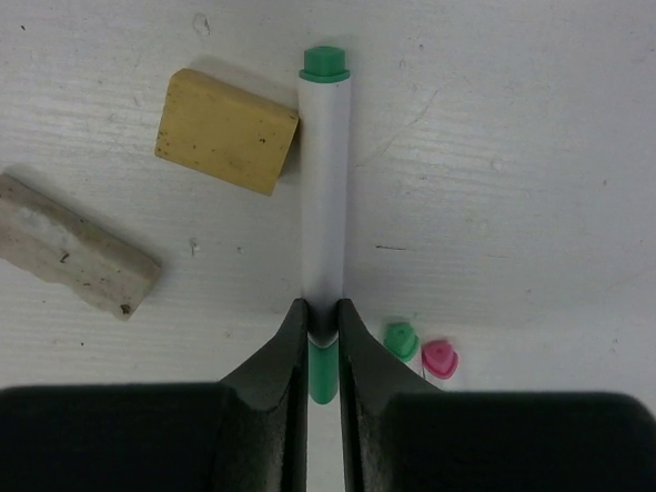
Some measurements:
Tell me the distance from the viewpoint to the yellow eraser seen at (226, 131).
(1) 50 millimetres
(2) 24 millimetres
(3) 108 millimetres
Answer: (3) 108 millimetres
Tell me the distance from the viewpoint to the spot at (76, 186).
(1) 227 millimetres
(2) 129 millimetres
Answer: (2) 129 millimetres
Tell me the distance from the viewpoint to the counter seen at (522, 140).
(1) 64 millimetres
(2) 122 millimetres
Answer: (2) 122 millimetres
